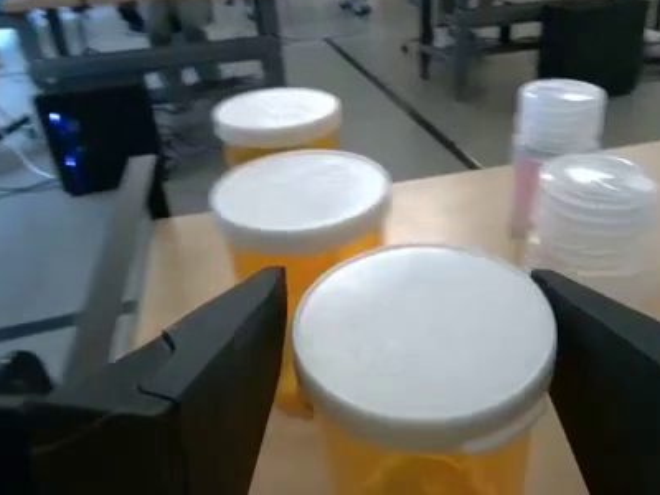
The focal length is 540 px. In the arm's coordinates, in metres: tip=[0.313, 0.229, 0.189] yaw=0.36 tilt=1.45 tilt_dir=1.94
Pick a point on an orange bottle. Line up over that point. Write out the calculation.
Orange bottle: pixel (419, 372)
Spot straight below the gripper: (419, 295)
Error right in the image ≈ -0.002 m
Error up in the image ≈ -0.028 m
Image right, in the arm's axes = (cos(yaw), sin(yaw)) = (cos(0.36), sin(0.36)) = (0.936, 0.352)
Image up, in the arm's axes = (-sin(yaw), cos(yaw)) = (-0.352, 0.936)
Move = error right × image right + error up × image up = -0.002 × (0.936, 0.352) + (-0.028) × (-0.352, 0.936) = (0.008, -0.027) m
Goal = tip + move = (0.313, 0.229) + (0.008, -0.027) = (0.321, 0.202) m
Distance to move = √(0.008² + (-0.027)²) = 0.028 m
Lined up before moving (within 0.02 m)? 0.028 ≥ 0.02, so no
